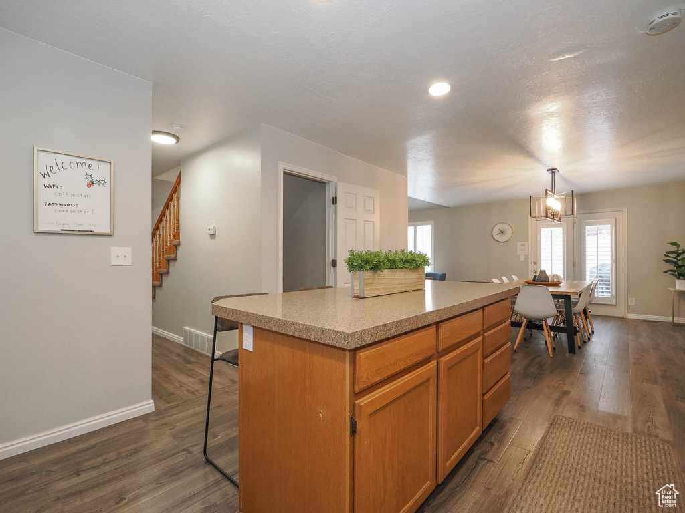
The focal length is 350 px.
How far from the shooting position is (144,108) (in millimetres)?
2525

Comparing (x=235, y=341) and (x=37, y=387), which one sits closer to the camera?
(x=37, y=387)

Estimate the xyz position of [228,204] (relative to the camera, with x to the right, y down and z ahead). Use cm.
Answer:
(-121, -55, 368)

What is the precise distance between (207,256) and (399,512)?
3.32 m

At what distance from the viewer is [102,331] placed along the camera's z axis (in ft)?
7.55

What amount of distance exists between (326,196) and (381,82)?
1.85 metres

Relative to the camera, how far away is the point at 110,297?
234 cm

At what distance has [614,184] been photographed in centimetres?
604

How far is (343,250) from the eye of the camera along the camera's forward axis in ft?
13.6

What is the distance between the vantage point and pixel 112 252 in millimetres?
2342

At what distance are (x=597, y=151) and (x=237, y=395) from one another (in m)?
4.81

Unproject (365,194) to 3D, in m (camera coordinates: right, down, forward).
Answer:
(0.30, -0.80, 4.50)

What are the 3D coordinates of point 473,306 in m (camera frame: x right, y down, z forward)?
(0.67, 0.25, 1.77)

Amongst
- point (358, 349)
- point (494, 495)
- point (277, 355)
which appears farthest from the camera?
point (494, 495)

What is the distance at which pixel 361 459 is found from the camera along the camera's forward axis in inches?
43.4

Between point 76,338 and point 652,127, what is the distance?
522cm

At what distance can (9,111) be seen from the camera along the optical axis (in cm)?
196

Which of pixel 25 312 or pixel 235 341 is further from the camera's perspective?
pixel 235 341

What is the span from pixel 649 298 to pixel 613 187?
2.10 metres

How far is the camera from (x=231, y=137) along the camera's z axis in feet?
12.1

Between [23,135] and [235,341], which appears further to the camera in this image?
[235,341]

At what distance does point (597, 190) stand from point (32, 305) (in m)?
8.15

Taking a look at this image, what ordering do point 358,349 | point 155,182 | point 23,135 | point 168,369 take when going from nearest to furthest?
1. point 358,349
2. point 23,135
3. point 168,369
4. point 155,182
